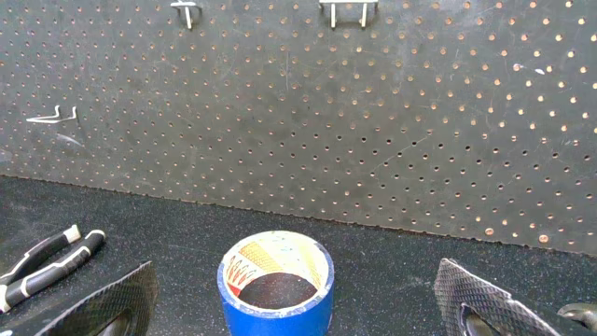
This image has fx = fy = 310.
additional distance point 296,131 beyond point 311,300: 12.8 cm.
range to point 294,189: 36.8 cm.
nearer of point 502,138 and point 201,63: Point 502,138.
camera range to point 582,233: 30.9 cm.
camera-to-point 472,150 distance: 30.7 cm.
